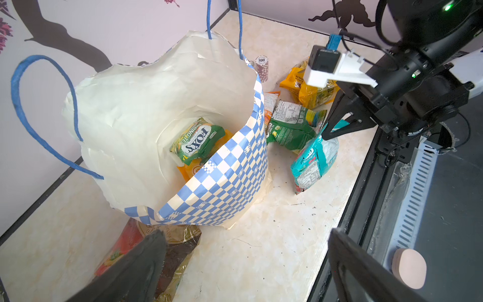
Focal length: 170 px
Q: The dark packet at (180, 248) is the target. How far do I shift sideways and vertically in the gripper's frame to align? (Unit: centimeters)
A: Left 12.7 cm and down 24.0 cm.
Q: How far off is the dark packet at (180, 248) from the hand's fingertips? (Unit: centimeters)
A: 31.1 cm.
